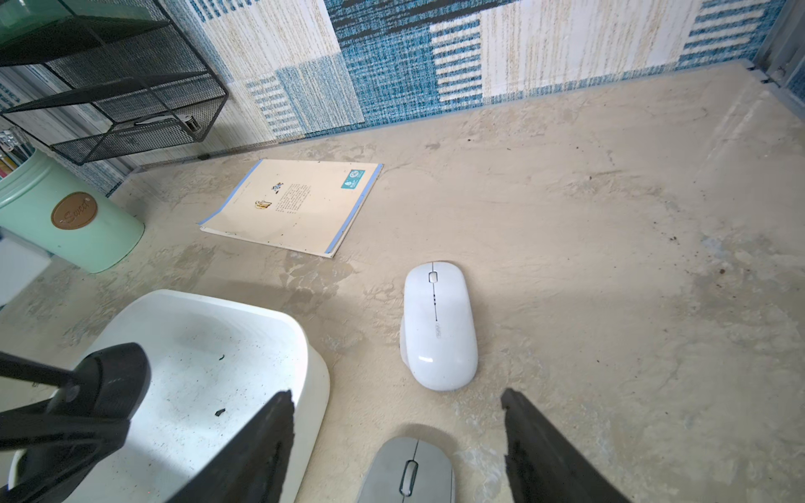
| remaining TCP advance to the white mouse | 0.118 metres |
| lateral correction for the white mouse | right |
